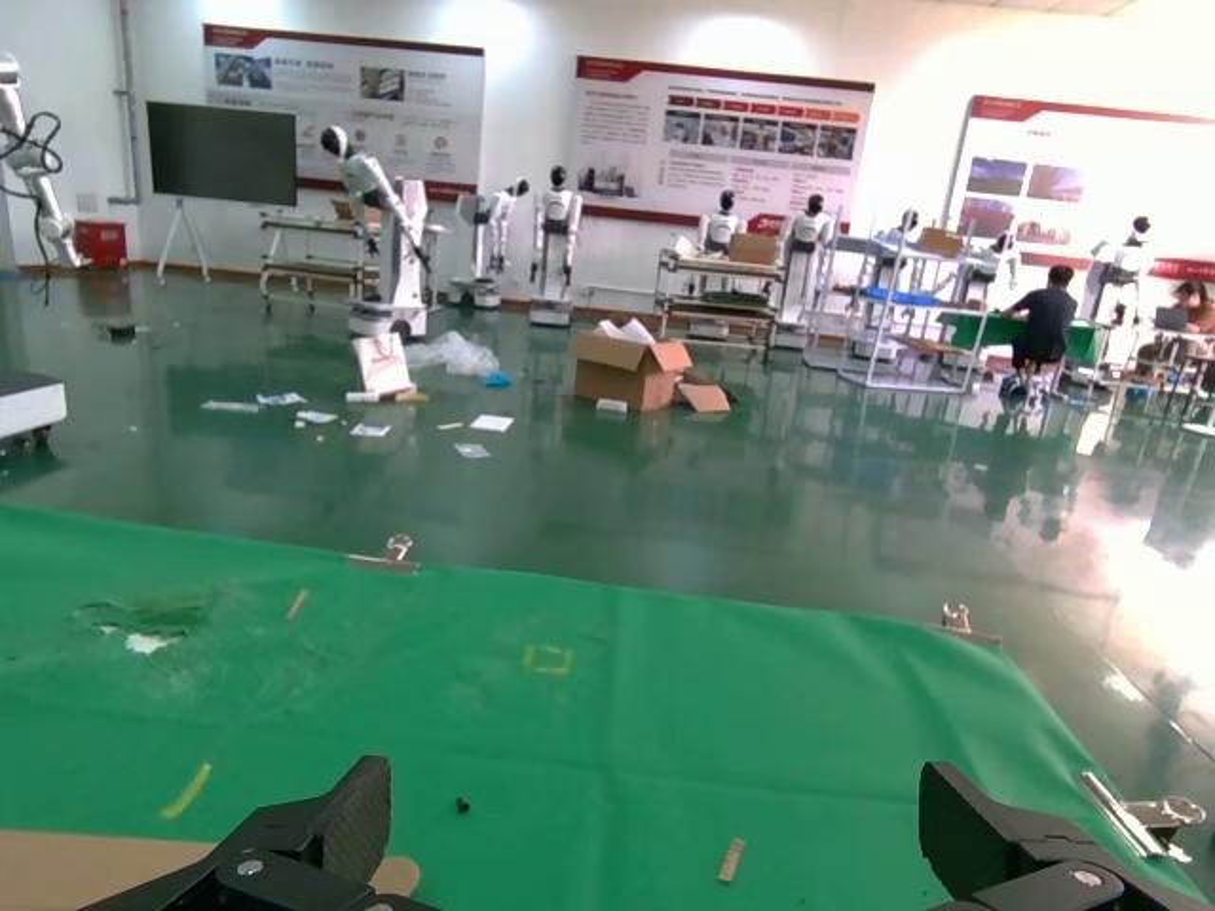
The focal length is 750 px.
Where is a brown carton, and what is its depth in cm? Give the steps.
Position in the image: (617, 369)
Opposite edges: (578, 366), (674, 378)
Span in pixels = sqrt((674 - 578)**2 + (378 - 366)**2) = 97 px
Physical span ~ 56.2 cm
Distance = focal length * physical span / span in pixels = 750 * 56.2 / 97 = 434.5 cm
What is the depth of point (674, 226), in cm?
698.7
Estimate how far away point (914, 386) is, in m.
6.099
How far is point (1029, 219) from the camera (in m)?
6.523
